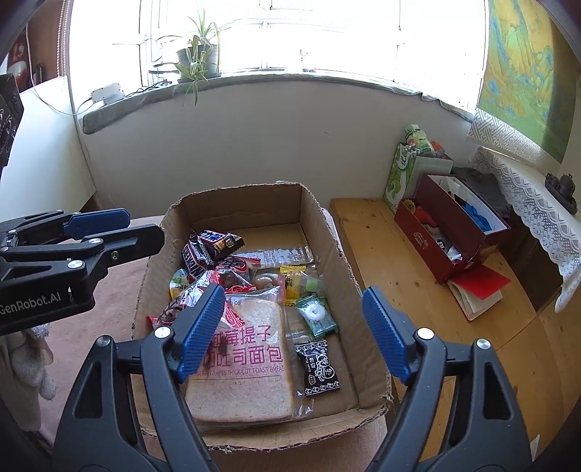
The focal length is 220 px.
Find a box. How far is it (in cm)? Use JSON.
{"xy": [273, 215], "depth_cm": 29.5}
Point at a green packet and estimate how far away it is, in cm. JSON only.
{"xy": [311, 308], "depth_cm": 19.9}
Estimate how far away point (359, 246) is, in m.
0.627
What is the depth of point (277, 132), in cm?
62.7
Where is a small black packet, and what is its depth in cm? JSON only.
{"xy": [321, 379], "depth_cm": 14.6}
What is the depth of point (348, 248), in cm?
63.9
